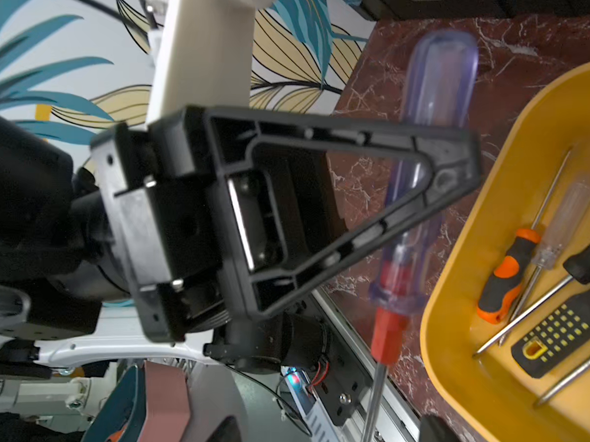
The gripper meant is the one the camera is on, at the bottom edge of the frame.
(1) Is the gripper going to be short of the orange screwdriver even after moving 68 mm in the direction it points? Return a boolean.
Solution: true
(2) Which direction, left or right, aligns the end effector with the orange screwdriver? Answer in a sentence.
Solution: To reach the orange screwdriver, the hand has to go right.
